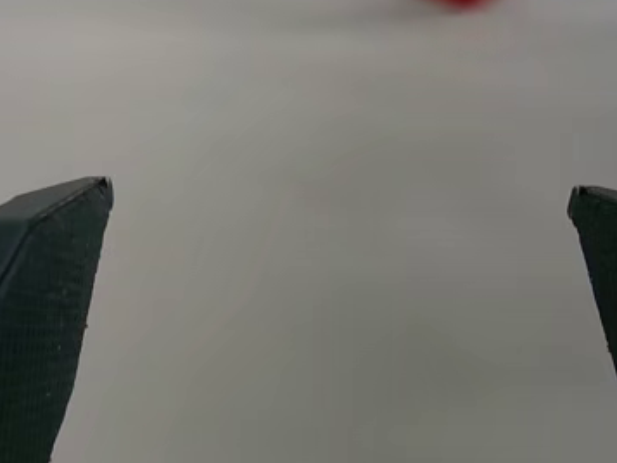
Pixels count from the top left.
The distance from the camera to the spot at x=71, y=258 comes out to eight centimetres.
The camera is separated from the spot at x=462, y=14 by twenty-six centimetres.
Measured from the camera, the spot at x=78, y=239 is nine centimetres away.
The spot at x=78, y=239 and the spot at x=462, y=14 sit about twenty-two centimetres from each other.
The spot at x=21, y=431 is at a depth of seven centimetres.
